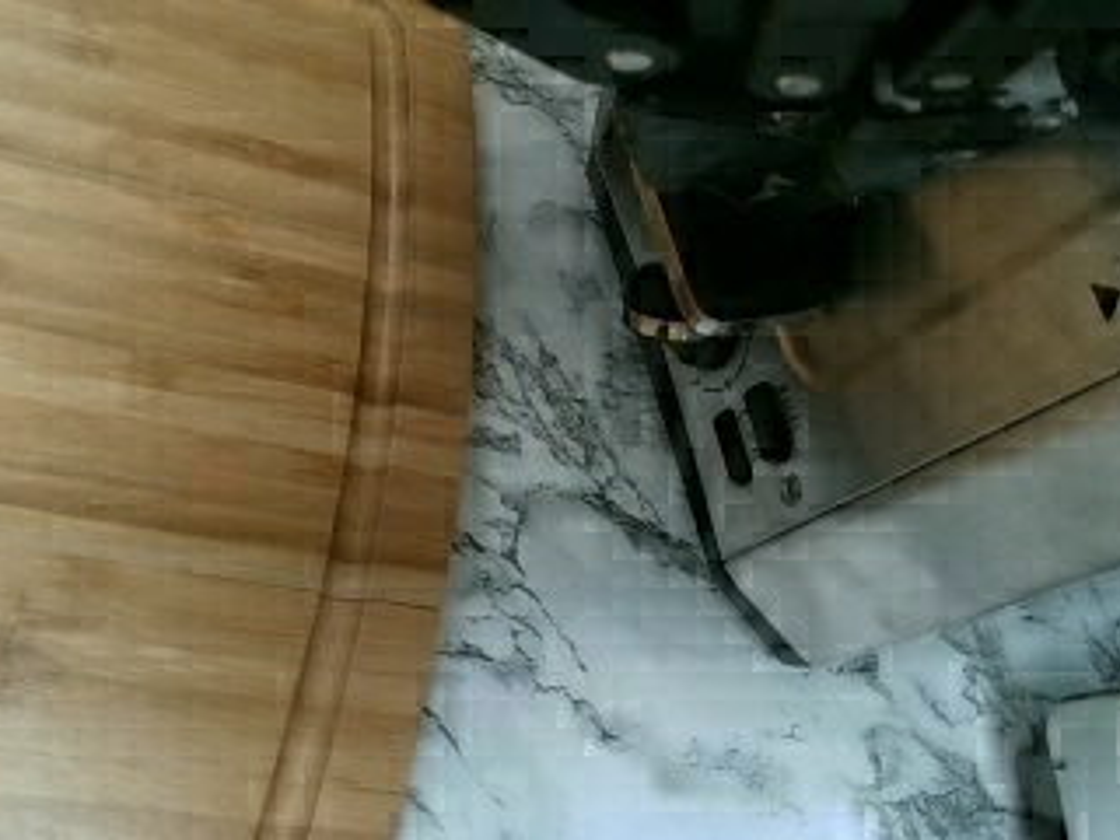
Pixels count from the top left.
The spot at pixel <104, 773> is 0.7 inches above the work surface.
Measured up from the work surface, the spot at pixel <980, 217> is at 5.1 inches.
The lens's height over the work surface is 9.5 inches.
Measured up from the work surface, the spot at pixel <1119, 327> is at 5.6 inches.
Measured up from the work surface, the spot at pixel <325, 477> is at 0.7 inches.
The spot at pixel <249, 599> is 0.7 inches above the work surface.
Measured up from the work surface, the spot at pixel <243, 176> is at 0.7 inches.
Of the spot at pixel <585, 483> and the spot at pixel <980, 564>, the spot at pixel <585, 483> is lower.
